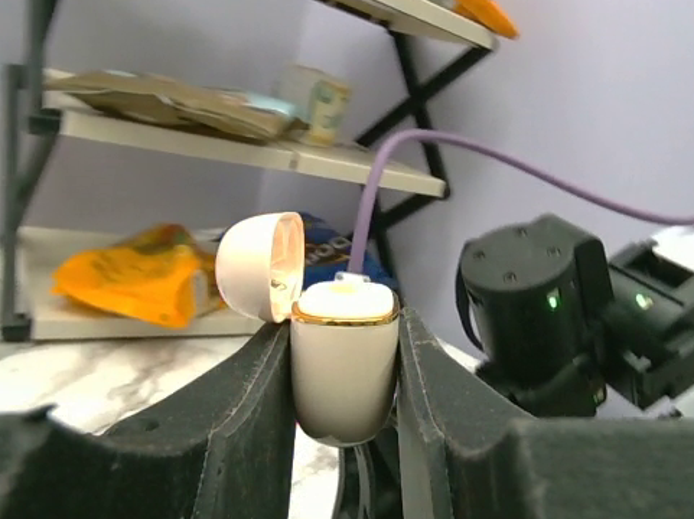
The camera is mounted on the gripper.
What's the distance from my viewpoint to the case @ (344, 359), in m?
0.109 metres
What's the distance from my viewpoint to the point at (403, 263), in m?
0.944 metres
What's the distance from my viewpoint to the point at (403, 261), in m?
0.944 metres
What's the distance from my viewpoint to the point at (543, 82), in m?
0.786 metres
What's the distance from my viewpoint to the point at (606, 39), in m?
0.733 metres
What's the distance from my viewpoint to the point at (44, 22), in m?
0.522 metres
